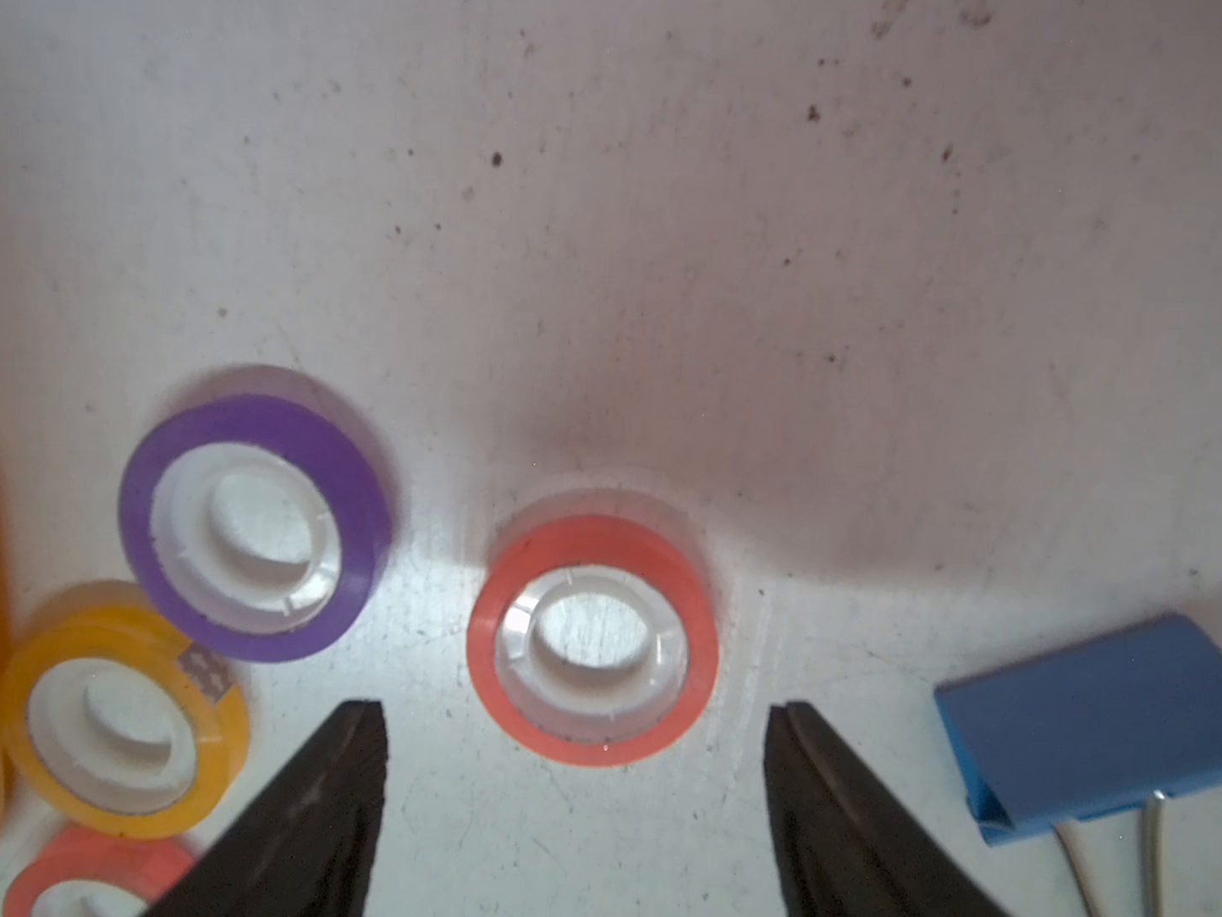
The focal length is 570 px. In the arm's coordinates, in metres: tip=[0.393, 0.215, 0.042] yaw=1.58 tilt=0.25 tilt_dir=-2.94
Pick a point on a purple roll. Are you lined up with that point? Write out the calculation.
Purple roll: pixel (255, 423)
Spot straight below the gripper: (604, 627)
Error right in the picture ~ -0.069 m
Error up in the picture ~ 0.044 m
Picture right, in the arm's axes = (cos(yaw), sin(yaw)) = (cos(1.58), sin(1.58)) = (-0.009, 1.000)
Picture up, in the arm's axes = (-sin(yaw), cos(yaw)) = (-1.000, -0.009)
Move = error right * picture right + error up * picture up = -0.069 * (-0.009, 1.000) + 0.044 * (-1.000, -0.009) = (-0.043, -0.069) m
Goal = tip + move = (0.393, 0.215) + (-0.043, -0.069) = (0.350, 0.146) m
Length of the move = sqrt((-0.043)**2 + (-0.069)**2) = 0.081 m
Lined up (within 0.02 m)? 0.081 >= 0.02, so no
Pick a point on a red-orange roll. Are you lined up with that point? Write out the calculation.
Red-orange roll: pixel (591, 539)
Spot straight below the gripper: (604, 627)
Error right in the picture ~ -0.002 m
Error up in the picture ~ 0.022 m
Picture right, in the arm's axes = (cos(yaw), sin(yaw)) = (cos(1.58), sin(1.58)) = (-0.009, 1.000)
Picture up, in the arm's axes = (-sin(yaw), cos(yaw)) = (-1.000, -0.009)
Move = error right * picture right + error up * picture up = -0.002 * (-0.009, 1.000) + 0.022 * (-1.000, -0.009) = (-0.022, -0.002) m
Goal = tip + move = (0.393, 0.215) + (-0.022, -0.002) = (0.371, 0.213) m
Length of the move = sqrt((-0.022)**2 + (-0.002)**2) = 0.022 m
Lined up (within 0.02 m)? 0.022 >= 0.02, so no
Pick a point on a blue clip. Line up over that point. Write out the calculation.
Blue clip: pixel (1121, 715)
Spot straight below the gripper: (604, 627)
Error right in the picture ~ 0.100 m
Error up in the picture ~ -0.005 m
Picture right, in the arm's axes = (cos(yaw), sin(yaw)) = (cos(1.58), sin(1.58)) = (-0.009, 1.000)
Picture up, in the arm's axes = (-sin(yaw), cos(yaw)) = (-1.000, -0.009)
Move = error right * picture right + error up * picture up = 0.100 * (-0.009, 1.000) + (-0.005) * (-1.000, -0.009) = (0.004, 0.100) m
Goal = tip + move = (0.393, 0.215) + (0.004, 0.100) = (0.397, 0.315) m
Length of the move = sqrt(0.004**2 + 0.100**2) = 0.100 m
Lined up before moving (within 0.02 m)? 0.100 >= 0.02, so no
